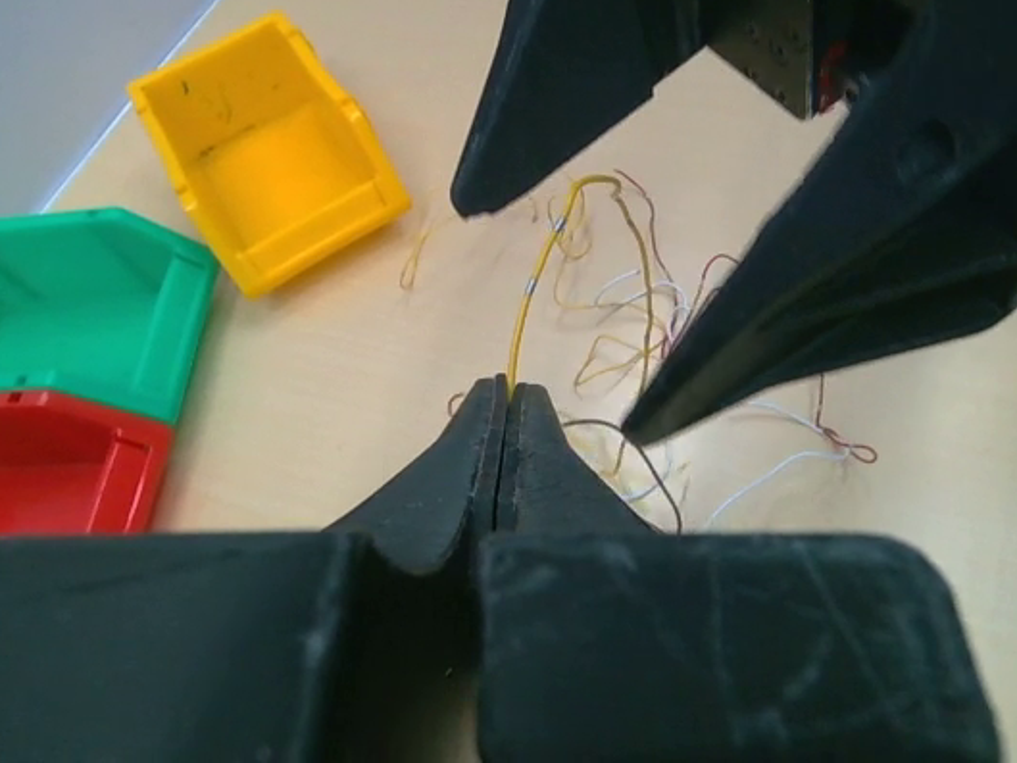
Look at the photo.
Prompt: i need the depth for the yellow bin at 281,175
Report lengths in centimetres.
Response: 55.0 centimetres from the camera.

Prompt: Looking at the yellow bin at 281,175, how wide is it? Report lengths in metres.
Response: Somewhere near 0.120 metres.

